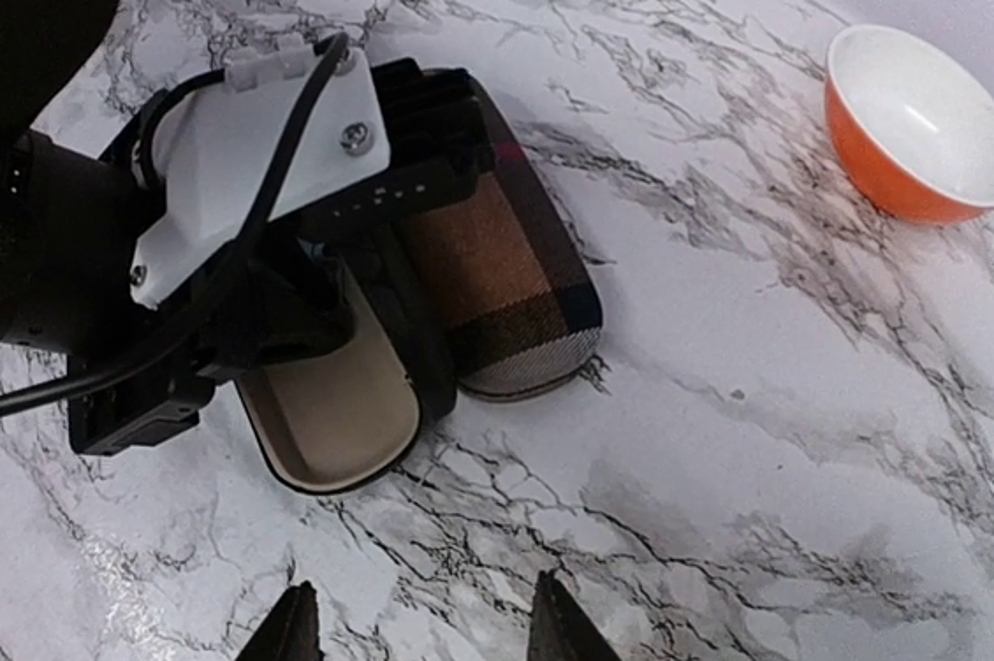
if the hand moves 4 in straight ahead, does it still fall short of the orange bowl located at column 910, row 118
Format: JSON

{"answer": true}

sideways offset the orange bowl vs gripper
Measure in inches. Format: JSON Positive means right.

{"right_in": 10.4}

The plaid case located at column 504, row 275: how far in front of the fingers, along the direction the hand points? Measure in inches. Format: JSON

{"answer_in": 5.2}

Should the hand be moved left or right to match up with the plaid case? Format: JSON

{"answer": "right"}

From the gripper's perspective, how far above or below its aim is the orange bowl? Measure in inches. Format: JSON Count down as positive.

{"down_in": -2.9}

